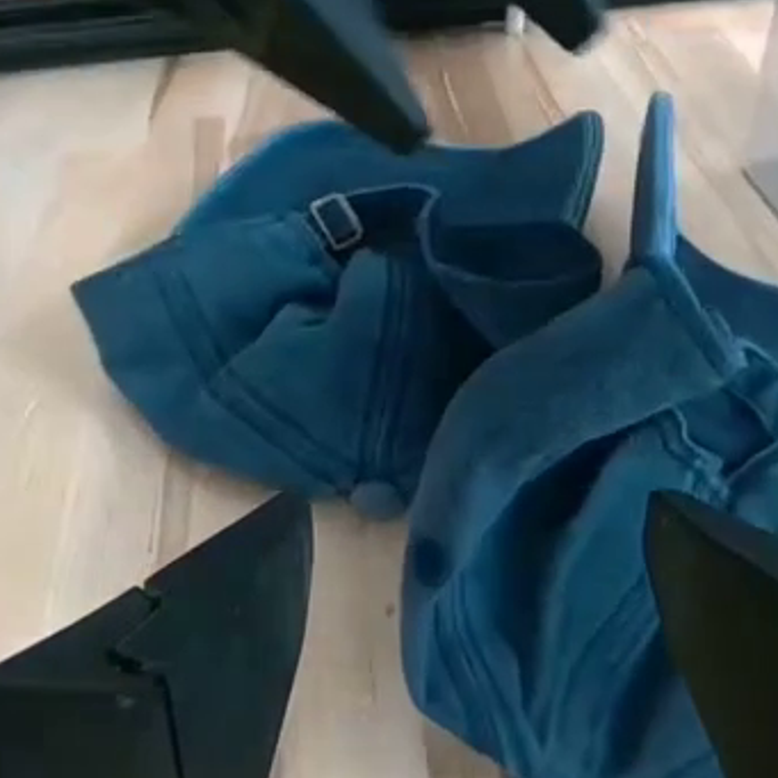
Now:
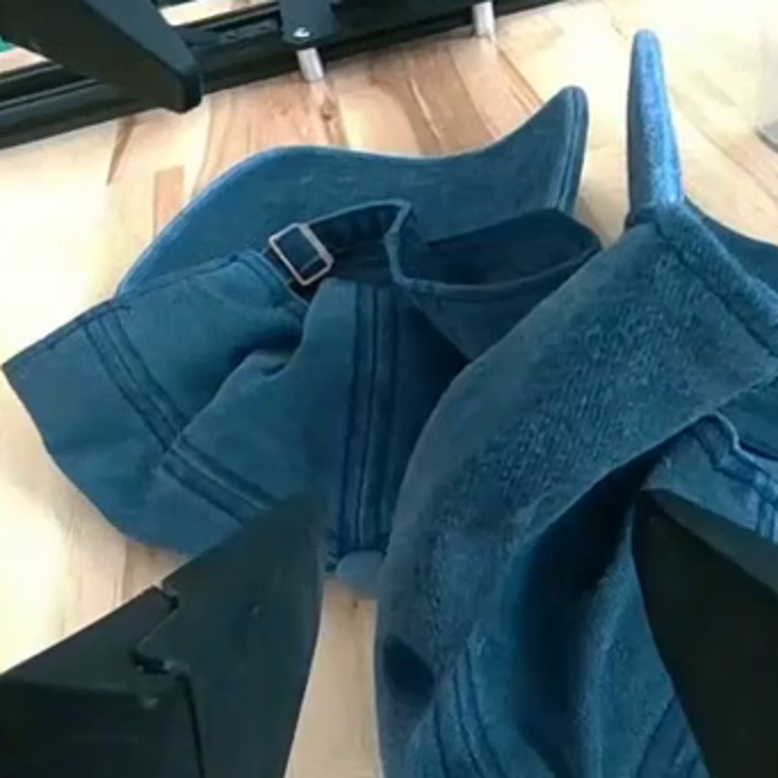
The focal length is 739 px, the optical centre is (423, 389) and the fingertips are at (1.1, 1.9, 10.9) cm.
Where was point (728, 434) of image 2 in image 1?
[680, 426]
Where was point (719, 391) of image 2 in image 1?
[679, 393]
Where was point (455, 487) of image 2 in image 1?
[471, 446]
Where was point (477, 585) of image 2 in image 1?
[482, 513]
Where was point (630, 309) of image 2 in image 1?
[625, 333]
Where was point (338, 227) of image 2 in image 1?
[372, 202]
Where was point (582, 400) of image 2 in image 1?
[579, 392]
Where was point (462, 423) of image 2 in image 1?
[483, 399]
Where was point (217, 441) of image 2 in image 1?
[259, 375]
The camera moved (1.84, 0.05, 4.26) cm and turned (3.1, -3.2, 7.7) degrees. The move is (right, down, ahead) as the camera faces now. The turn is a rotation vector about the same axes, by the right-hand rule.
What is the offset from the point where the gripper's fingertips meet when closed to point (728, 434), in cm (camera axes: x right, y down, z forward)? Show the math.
In image 1: (680, 426)
Lens distortion: small
Without the rotation = (680, 426) rotated by (-3.1, 3.2, -7.7) degrees = (733, 429)
Shift in x = 733 - 728 = 5 px, too small to triangulate
Depth ~ 15.4 cm
Right of the camera = (x - centre x) * depth / focal length = (728 - 423) * 15.4 / 739 = 6.4 cm
Down from the camera = (y - centre y) * depth / focal length = (434 - 389) * 15.4 / 739 = 0.9 cm
Offset = (right, down, depth) - fingertips = (6.4, 0.9, 15.4) - (1.1, 1.9, 10.9) = (5.3, -1.0, 4.5) cm
Between the fingers? no
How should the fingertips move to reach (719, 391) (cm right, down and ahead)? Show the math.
In image 1: (679, 393)
Lens distortion: small
Without the rotation = (679, 393) rotated by (-3.1, 3.2, -7.7) degrees = (727, 396)
Shift in x = 727 - 719 = 8 px, too small to triangulate
Depth ~ 9.4 cm
Right of the camera = (x - centre x) * depth / focal length = (719 - 423) * 9.4 / 739 = 3.8 cm
Down from the camera = (y - centre y) * depth / focal length = (391 - 389) * 9.4 / 739 = 0.0 cm
Offset = (right, down, depth) - fingertips = (3.8, 0.0, 9.4) - (1.1, 1.9, 10.9) = (2.7, -1.9, -1.5) cm
Between the fingers? no
